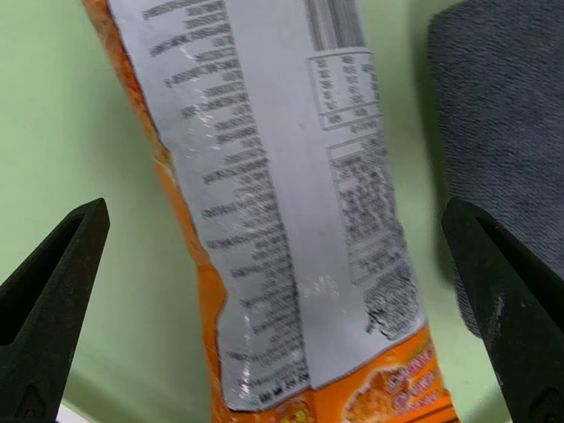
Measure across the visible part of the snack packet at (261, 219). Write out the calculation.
Actual size ~ 6.5 cm
Opposite edges: (187, 240), (391, 183)
Size in the image = sqrt((391 - 187)**2 + (240 - 183)**2) = 212 px
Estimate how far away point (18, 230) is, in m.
0.18
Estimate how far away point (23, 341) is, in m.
0.07
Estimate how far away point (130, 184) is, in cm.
17.9
